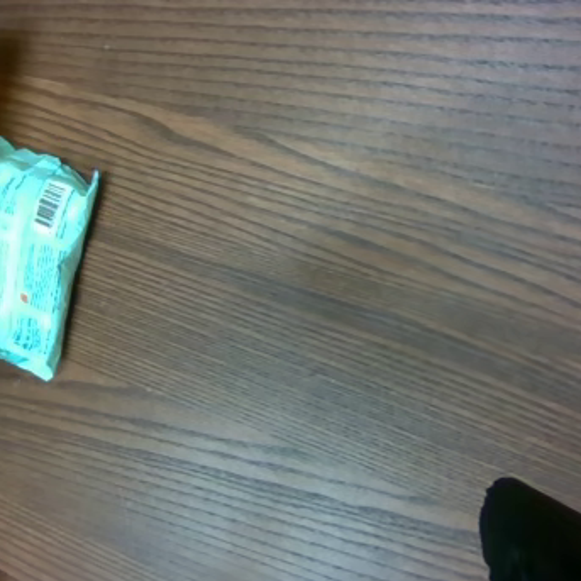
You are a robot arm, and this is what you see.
Operator: Swiping the teal packet near [33, 195] toward the gripper: right or left, from the camera's view?
(A) left (B) right
Robot: B
Operator: If the image were rotated a full 360 degrees, which side would the teal packet near [33, 195] be on, right or left?
(A) left (B) right
Robot: A
